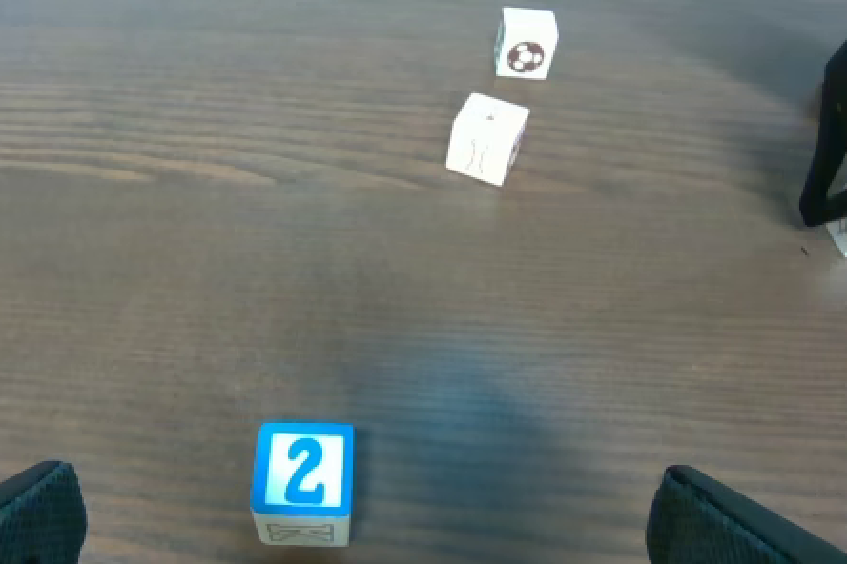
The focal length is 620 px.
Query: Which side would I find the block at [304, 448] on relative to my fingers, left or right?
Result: It's left for the block at [304, 448].
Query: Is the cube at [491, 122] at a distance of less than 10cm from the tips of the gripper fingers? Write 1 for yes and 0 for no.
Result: 0
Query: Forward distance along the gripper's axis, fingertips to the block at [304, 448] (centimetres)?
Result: Looks like 7.7cm.
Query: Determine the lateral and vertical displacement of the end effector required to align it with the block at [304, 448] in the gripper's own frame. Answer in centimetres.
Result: It's 1.7cm to the left and 5.9cm down.
